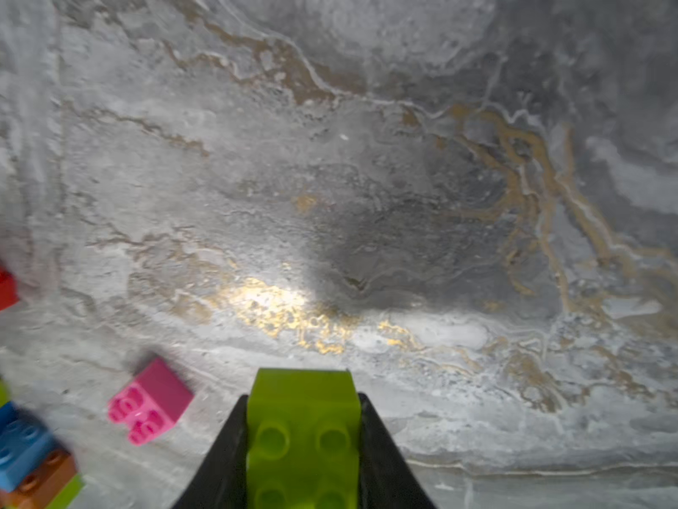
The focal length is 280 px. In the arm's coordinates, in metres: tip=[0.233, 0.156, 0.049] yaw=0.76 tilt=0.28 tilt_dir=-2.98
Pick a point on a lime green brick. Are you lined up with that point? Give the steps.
Lime green brick: pixel (303, 423)
Going straight down, the gripper lands at: (307, 411)
Gap right in the image ≈ 0.003 m
Gap up in the image ≈ 0.011 m (as if seen from straight overhead; perspective puts the point's pixel below the landing spot)
Image right, in the arm's axes = (cos(yaw), sin(yaw)) = (cos(0.76), sin(0.76)) = (0.725, 0.689)
Image up, in the arm's axes = (-sin(yaw), cos(yaw)) = (-0.689, 0.725)
Move = gap right × image right + gap up × image up = 0.003 × (0.725, 0.689) + 0.011 × (-0.689, 0.725) = (-0.005, 0.010) m
New position = tip + move = (0.233, 0.156) + (-0.005, 0.010) = (0.228, 0.166) m
Distance to move = √((-0.005)² + 0.010²) = 0.011 m
Lined up (within 0.02 m)? 0.011 < 0.02, so yes
